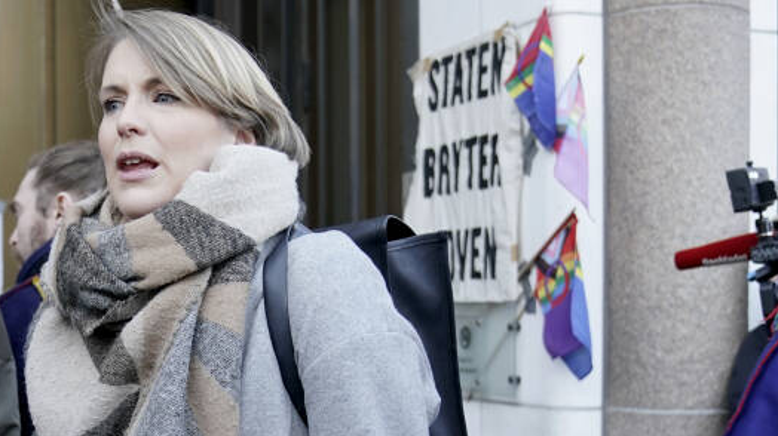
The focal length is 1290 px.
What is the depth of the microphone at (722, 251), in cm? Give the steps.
Edge pixels: (673, 259), (758, 244)
Actual size across the view ~ 18.3 cm
Size in pixels = sqrt((758 - 673)**2 + (259 - 244)**2) = 86 px
Depth = focal length * actual size / size in pixels = 1290 * 18.3 / 86 = 274.5 cm
